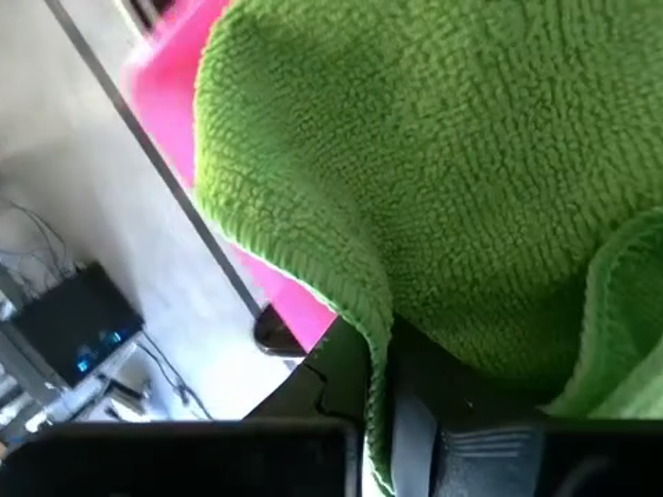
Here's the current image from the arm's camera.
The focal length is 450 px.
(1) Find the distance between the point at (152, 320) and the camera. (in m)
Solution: Around 2.468 m.
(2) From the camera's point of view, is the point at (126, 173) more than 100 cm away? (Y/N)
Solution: Y.
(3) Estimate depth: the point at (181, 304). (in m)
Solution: Close to 2.233 m.
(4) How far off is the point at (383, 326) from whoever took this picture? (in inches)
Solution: Maybe 3.6 in.
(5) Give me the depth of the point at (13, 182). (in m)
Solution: It's about 2.306 m away.
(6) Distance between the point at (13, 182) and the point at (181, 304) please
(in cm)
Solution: Just about 109.7 cm.
